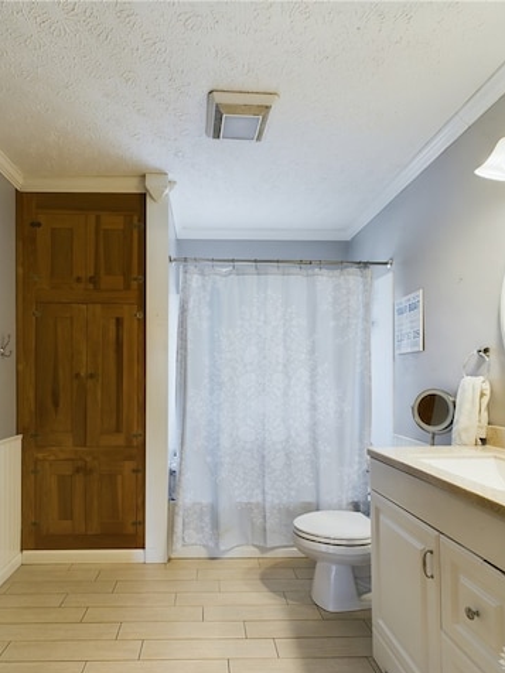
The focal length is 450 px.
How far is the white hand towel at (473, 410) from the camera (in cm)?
181.2
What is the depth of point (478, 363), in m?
1.896
